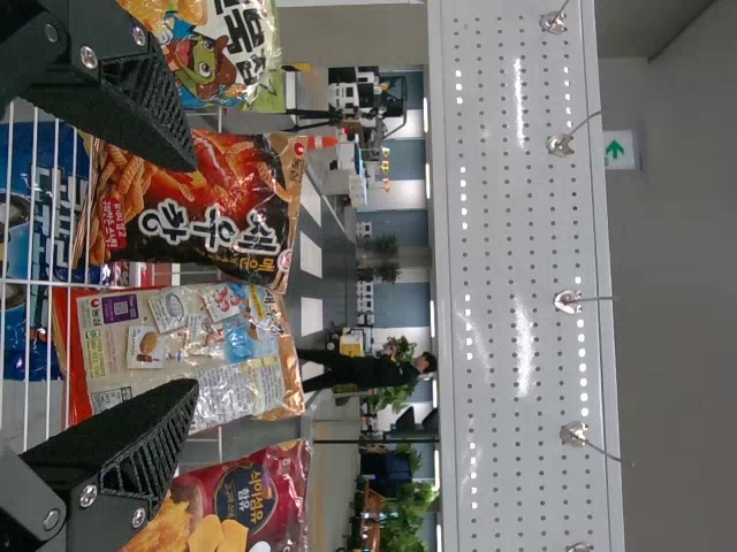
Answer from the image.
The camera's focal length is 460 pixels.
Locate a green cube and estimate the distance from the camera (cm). No green cube in view, so I can't say.
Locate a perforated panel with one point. <495, 289>
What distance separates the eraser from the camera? This image doesn't seem to have an eraser in it.
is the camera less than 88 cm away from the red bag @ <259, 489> Yes.
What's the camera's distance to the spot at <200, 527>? 42.8 cm.
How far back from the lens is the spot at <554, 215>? 49.2 cm.
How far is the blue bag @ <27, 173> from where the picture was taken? 45.1 cm.
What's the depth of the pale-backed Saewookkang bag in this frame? 43.2 cm.
